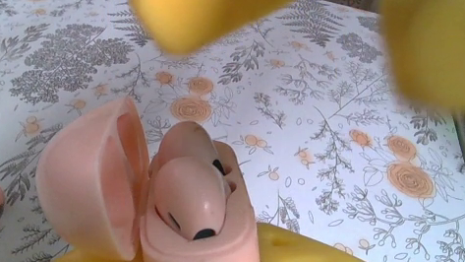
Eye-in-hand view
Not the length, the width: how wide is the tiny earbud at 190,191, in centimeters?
1.2 cm
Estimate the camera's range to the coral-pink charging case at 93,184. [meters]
0.056 m
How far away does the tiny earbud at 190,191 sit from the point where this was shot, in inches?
2.5 in
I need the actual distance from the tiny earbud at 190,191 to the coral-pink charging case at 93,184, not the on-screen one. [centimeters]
1.6 cm
